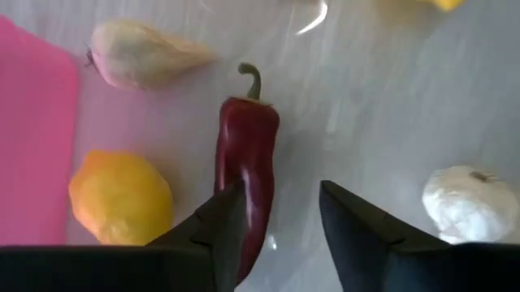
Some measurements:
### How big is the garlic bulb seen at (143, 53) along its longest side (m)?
Probably 0.07m.

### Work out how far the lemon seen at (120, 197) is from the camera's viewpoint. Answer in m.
0.14m, roughly.

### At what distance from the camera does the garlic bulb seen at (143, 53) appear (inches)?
5in from the camera.

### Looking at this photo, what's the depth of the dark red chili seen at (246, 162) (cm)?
Somewhere near 14cm.

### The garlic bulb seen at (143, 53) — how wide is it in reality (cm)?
About 3cm across.

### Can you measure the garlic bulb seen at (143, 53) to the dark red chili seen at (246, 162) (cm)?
They're about 8cm apart.

